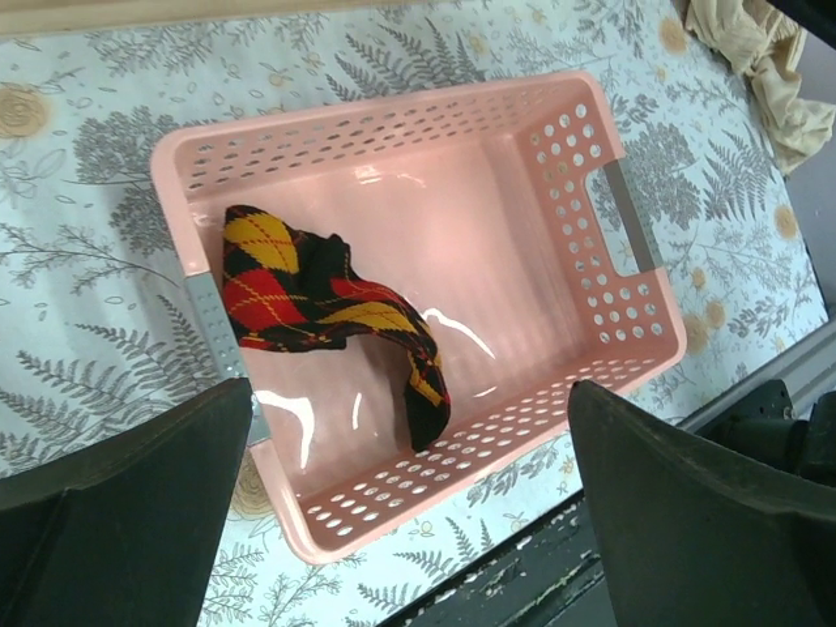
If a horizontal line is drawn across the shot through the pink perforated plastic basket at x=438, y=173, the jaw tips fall below it.
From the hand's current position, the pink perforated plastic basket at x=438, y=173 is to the right.
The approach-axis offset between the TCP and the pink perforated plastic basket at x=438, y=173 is 26cm.
